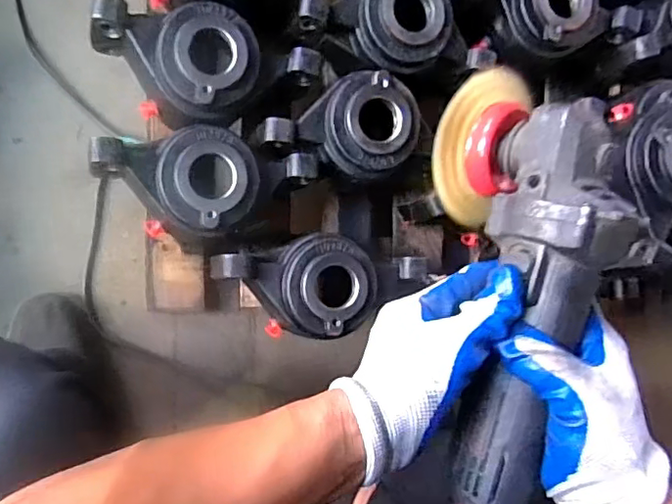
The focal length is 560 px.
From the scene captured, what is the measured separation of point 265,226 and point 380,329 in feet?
1.054

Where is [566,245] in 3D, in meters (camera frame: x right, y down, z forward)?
(0.129, -0.001, 0.360)

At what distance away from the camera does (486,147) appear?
0.409m

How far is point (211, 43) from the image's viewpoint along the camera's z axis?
1.823 ft

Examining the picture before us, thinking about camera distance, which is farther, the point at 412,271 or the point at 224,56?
the point at 412,271

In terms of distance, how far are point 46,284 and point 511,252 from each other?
544 millimetres

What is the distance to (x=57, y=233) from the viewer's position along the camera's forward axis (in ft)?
2.197

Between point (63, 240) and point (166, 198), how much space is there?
225 millimetres

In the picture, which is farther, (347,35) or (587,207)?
(347,35)

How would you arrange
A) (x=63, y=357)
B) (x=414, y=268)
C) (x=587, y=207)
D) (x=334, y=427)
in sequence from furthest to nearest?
1. (x=414, y=268)
2. (x=63, y=357)
3. (x=587, y=207)
4. (x=334, y=427)

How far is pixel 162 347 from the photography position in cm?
70.7

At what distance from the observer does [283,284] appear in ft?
1.927

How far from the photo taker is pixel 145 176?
1.792ft

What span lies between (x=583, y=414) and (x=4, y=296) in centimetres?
62.1

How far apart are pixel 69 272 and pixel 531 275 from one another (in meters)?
0.541

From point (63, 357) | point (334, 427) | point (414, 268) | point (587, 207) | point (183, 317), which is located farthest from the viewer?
point (183, 317)

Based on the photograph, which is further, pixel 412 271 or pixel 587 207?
pixel 412 271

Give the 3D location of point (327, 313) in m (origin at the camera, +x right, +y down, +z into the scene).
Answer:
(-0.013, 0.066, 0.590)

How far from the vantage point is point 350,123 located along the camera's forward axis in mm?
608

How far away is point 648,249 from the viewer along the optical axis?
2.146 ft

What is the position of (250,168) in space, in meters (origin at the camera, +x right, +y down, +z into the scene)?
(-0.089, -0.080, 0.566)

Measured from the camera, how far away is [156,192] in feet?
1.787

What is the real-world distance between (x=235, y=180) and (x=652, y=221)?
17.02 inches
